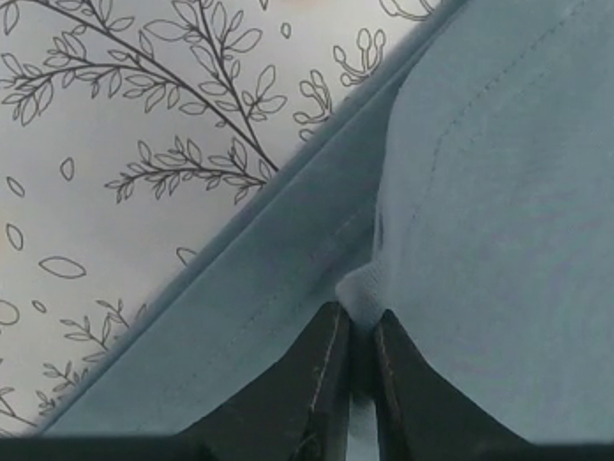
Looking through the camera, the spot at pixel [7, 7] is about 15.6 cm away.
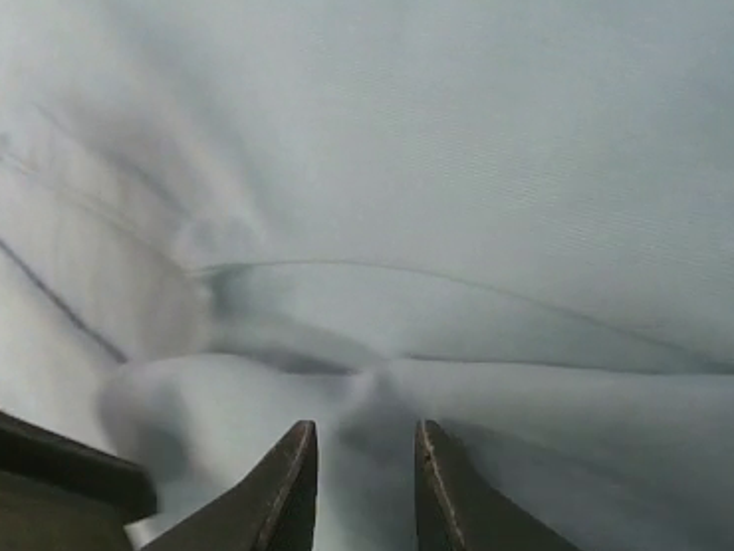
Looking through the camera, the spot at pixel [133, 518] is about 18.6 cm away.
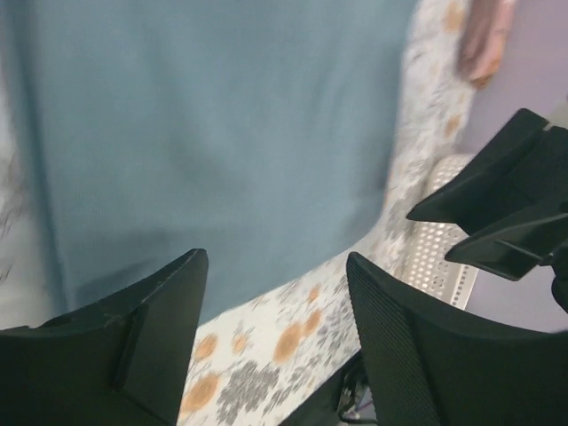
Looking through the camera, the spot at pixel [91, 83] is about 13.5 cm away.
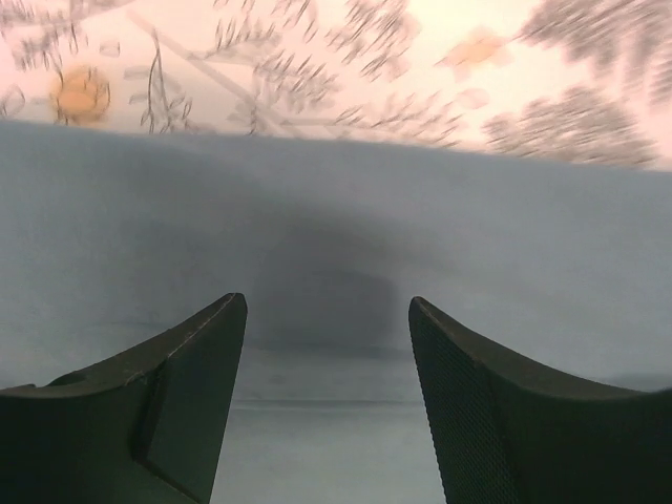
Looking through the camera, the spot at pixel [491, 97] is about 15.4 cm away.
